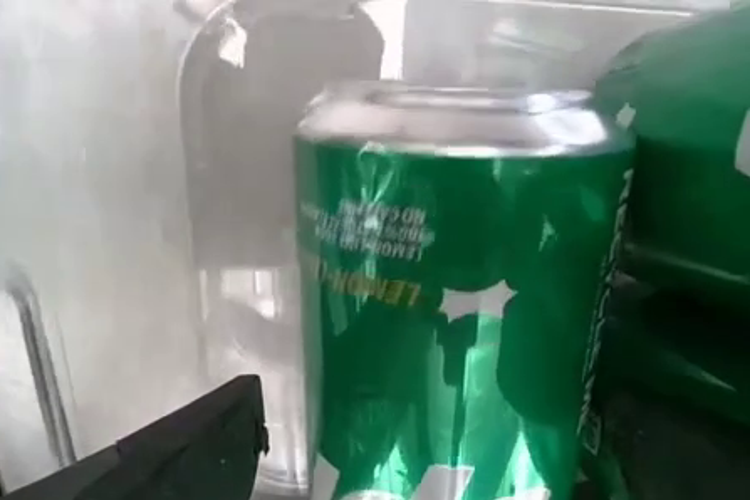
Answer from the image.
The distance from the fingertips to the upright green can located at (x=457, y=338) is 3.9 cm.
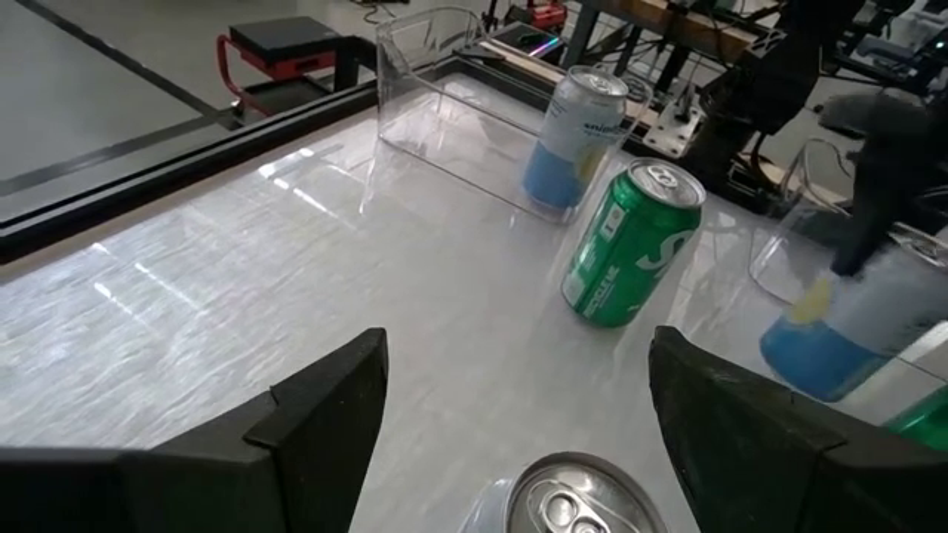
The distance from the fingertips to the blue-and-silver can located at (x=575, y=136) is 34.8 cm.
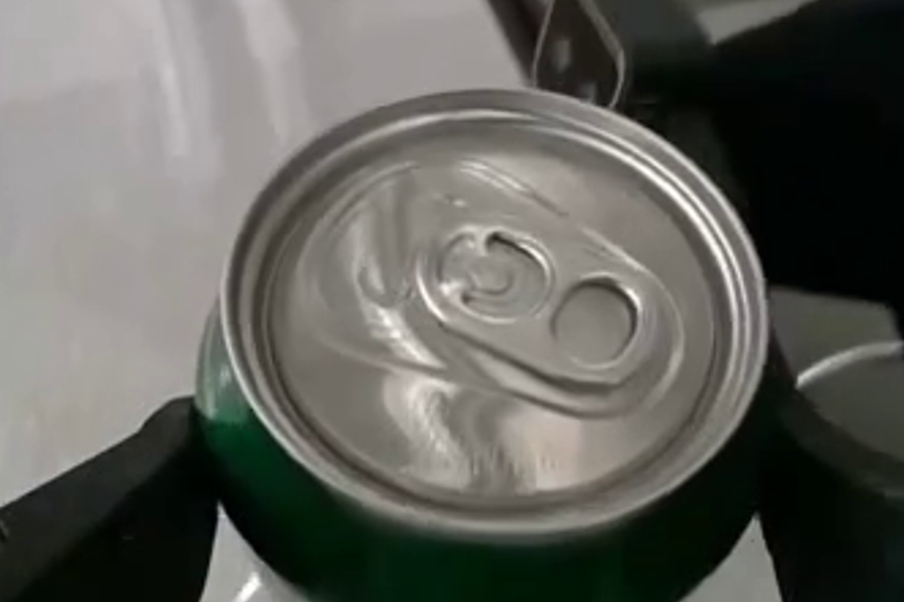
The distance from the fingertips to the can located at (x=486, y=344) is 2.5 cm.
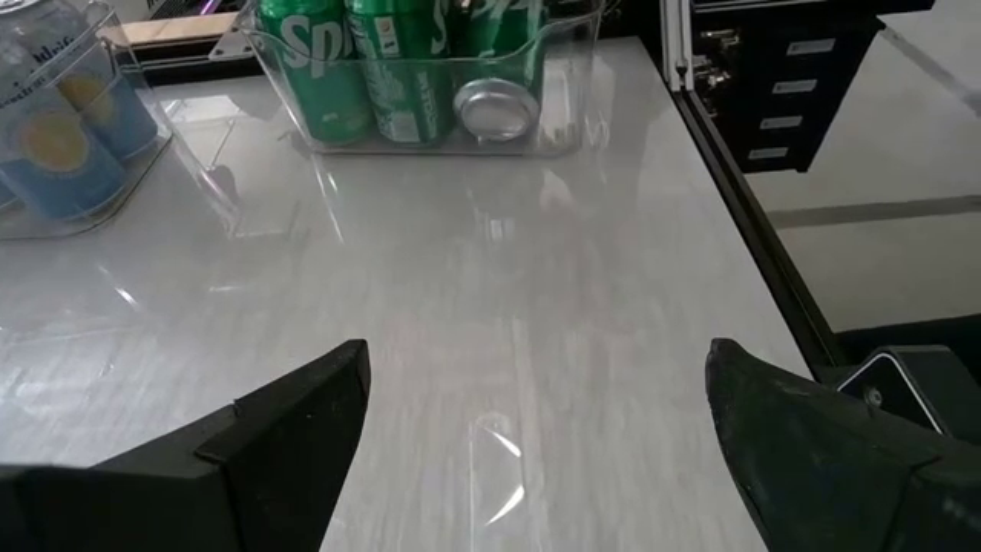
The distance from the fingertips to the green-can bin located at (x=569, y=77) is 30.8 cm.
